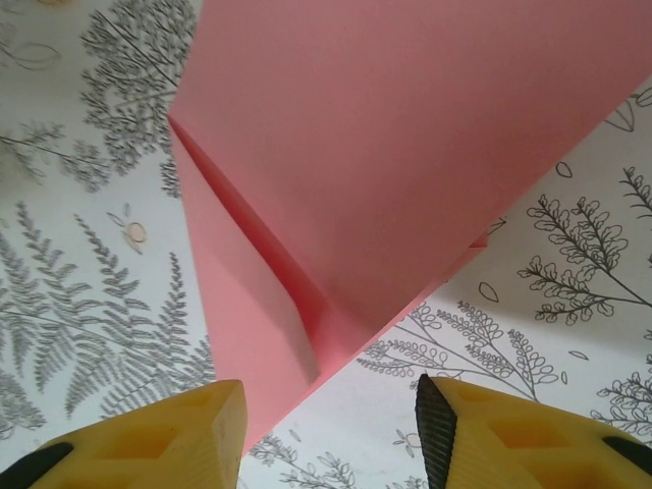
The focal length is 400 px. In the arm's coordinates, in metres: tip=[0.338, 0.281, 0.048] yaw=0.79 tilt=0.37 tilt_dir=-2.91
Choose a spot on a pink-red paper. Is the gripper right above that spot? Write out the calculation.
Pink-red paper: pixel (357, 137)
Where the gripper would land: (357, 349)
Gap right in the image ≈ 0.000 m
Gap up in the image ≈ 0.059 m
Image right, in the arm's axes = (cos(yaw), sin(yaw)) = (cos(0.79), sin(0.79)) = (0.704, 0.710)
Image up, in the arm's axes = (-sin(yaw), cos(yaw)) = (-0.710, 0.704)
Move = gap right * image right + gap up * image up = 0.000 * (0.704, 0.710) + 0.059 * (-0.710, 0.704) = (-0.042, 0.042) m
Target = tip + move = (0.338, 0.281) + (-0.042, 0.042) = (0.296, 0.323) m
Distance to move = sqrt((-0.042)^2 + 0.042^2) = 0.059 m
Lined up (within 0.02 m)? 0.059 >= 0.02, so no
